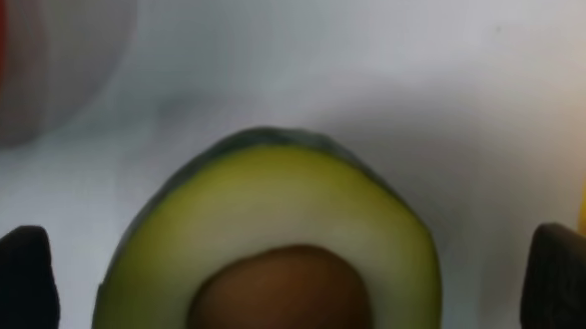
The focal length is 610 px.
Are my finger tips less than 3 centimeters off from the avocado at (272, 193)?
Yes
